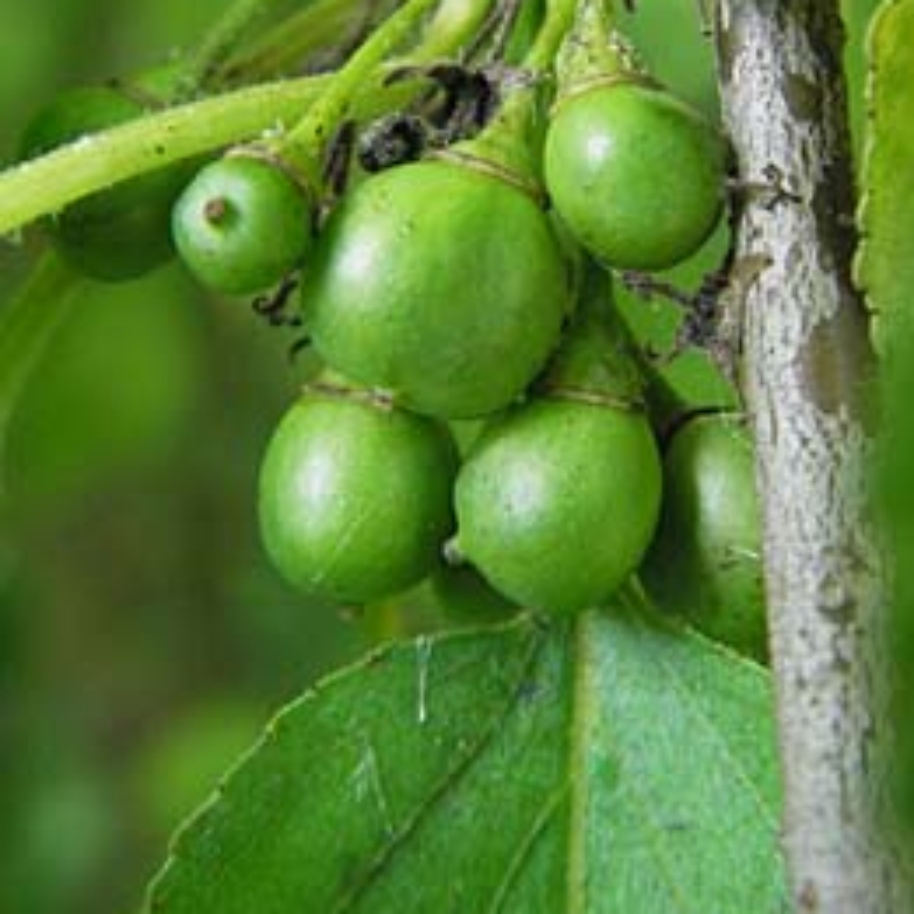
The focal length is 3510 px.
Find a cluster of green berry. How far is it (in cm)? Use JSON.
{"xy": [509, 271], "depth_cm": 10.4}
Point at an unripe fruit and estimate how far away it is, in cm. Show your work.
Location: (565, 474)
Edges: (530, 607), (607, 278)
Span in the image = √((607 - 530)² + (607 - 278)²) = 338 px
Physical span ≈ 1.0 cm
Depth = focal length · physical span / span in the image = 3510 · 1.0 / 338 = 10.4 cm
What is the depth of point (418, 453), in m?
0.109
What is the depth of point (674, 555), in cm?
11.0
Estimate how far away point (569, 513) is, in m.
0.105
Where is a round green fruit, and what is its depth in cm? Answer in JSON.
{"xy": [439, 288], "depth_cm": 10.3}
